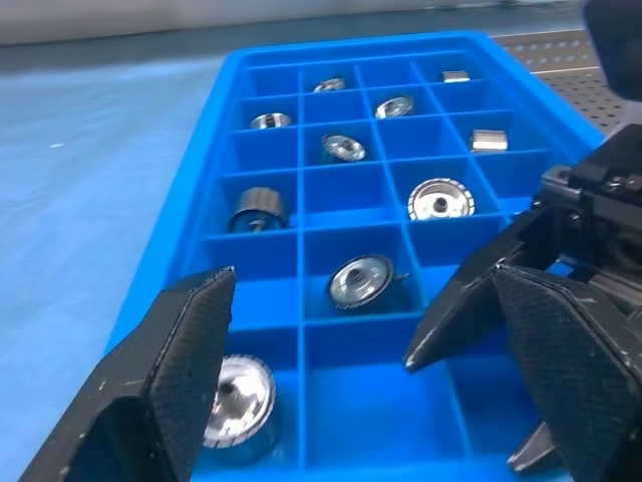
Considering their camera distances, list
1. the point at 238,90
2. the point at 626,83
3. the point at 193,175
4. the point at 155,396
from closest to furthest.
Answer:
the point at 155,396
the point at 626,83
the point at 193,175
the point at 238,90

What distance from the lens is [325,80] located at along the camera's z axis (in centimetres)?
36.2

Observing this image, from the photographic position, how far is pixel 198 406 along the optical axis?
76 mm

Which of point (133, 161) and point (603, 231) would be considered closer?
point (603, 231)

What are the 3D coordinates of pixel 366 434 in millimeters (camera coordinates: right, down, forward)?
(17, 75, 154)

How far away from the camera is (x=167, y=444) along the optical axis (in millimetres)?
64

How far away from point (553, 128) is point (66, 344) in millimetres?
306

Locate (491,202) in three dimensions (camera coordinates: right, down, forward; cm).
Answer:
(9.1, -2.2, 21.3)

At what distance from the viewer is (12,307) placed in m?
0.23

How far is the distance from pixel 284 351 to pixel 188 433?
101mm

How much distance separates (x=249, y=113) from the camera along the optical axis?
1.067 feet

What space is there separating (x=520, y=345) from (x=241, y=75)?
1.053 ft

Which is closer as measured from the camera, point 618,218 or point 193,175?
point 618,218

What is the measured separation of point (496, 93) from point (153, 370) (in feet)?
1.05

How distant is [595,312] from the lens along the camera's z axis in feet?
0.23

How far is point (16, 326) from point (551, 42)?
20.80 inches

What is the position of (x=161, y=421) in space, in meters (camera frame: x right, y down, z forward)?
(-0.026, 0.029, 0.063)

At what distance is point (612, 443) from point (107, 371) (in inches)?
3.21

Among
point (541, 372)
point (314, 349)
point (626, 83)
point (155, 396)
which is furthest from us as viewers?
point (314, 349)

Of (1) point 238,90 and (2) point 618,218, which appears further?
(1) point 238,90

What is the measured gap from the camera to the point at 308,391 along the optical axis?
16.8cm

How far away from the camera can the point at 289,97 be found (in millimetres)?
322

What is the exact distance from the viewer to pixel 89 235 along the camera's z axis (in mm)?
278
